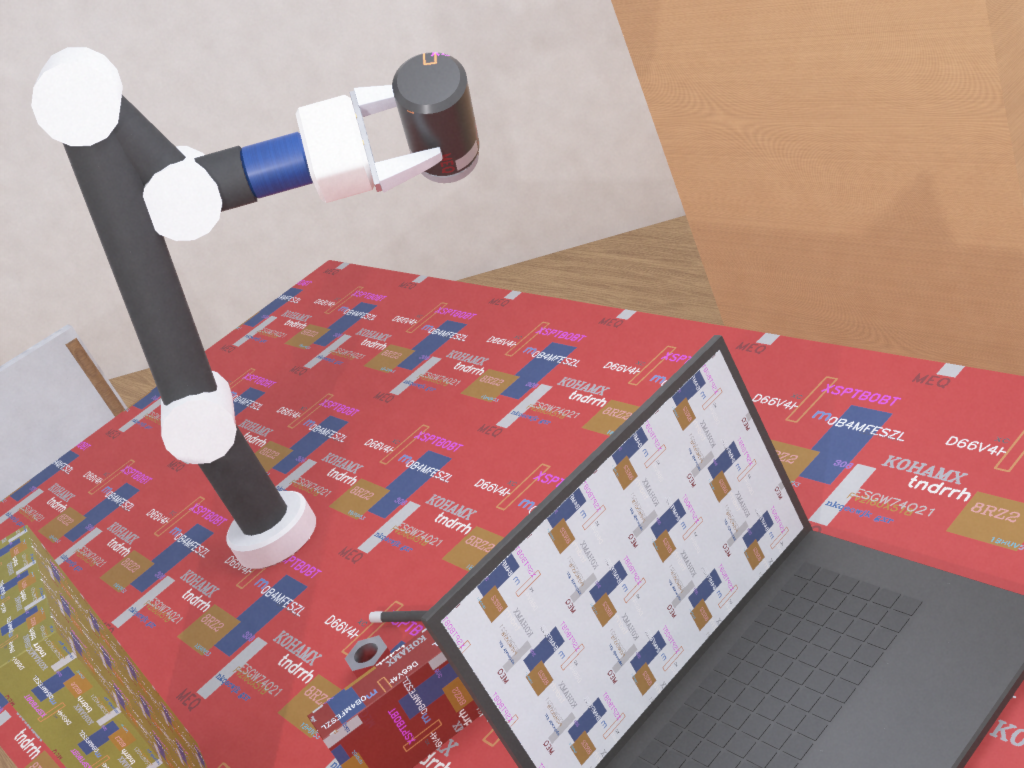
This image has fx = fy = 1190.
- the box at (396,709)-to-jar at (438,113) depth gap: 170 mm
- point (5,206) distance to camera: 4211 mm
- Euclidean the nut at (367,655)–the box at (396,709): 164 mm
- farther from viewpoint the nut at (367,655) vs point (560,546): the nut at (367,655)
- camera depth of point (690,177): 2425 mm
- closest between point (570,107) and point (5,604): point (5,604)
- point (440,603) distance from lens: 820 mm
